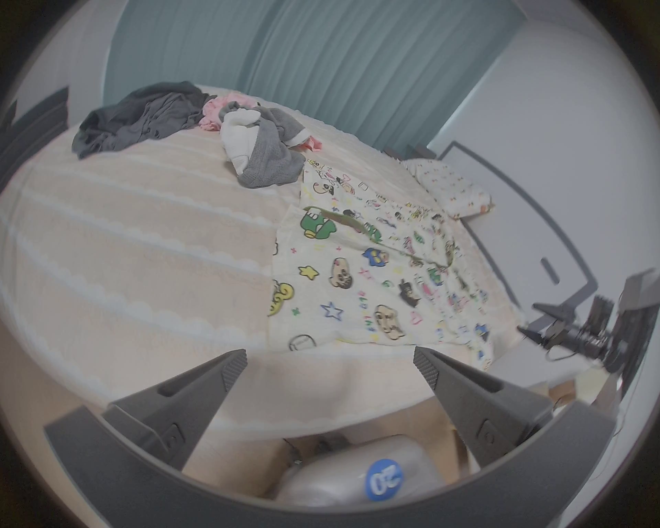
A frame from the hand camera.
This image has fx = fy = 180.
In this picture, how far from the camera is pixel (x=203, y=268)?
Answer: 15.8 cm
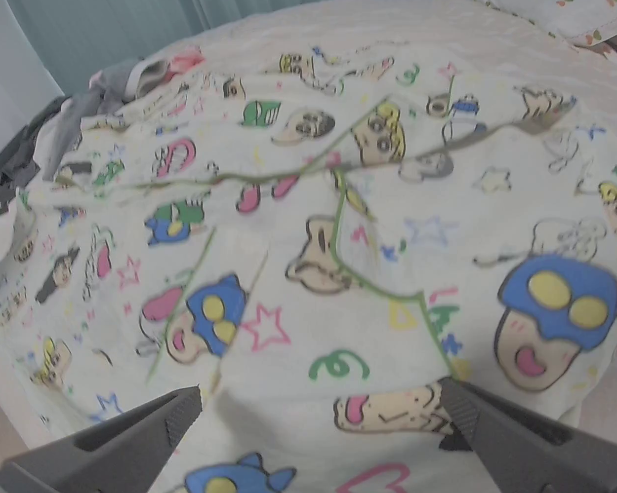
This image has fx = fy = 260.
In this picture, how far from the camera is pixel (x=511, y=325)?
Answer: 6.6 cm
